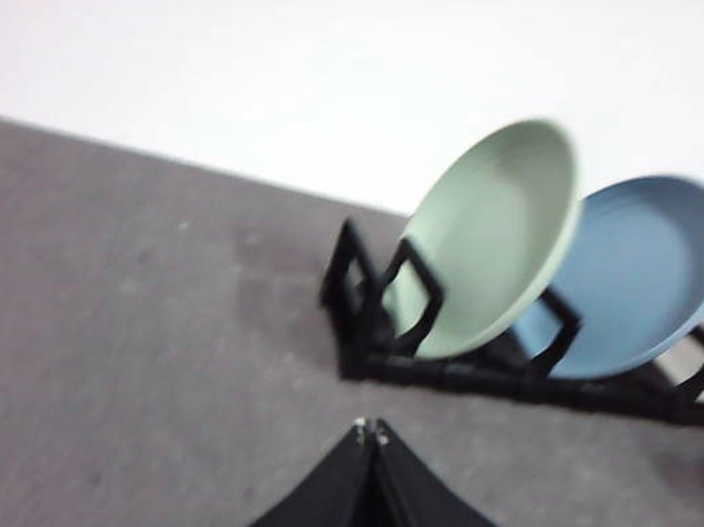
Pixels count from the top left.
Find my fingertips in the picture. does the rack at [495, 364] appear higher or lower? higher
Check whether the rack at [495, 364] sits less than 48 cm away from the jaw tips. yes
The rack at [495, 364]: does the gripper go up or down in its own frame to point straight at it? down
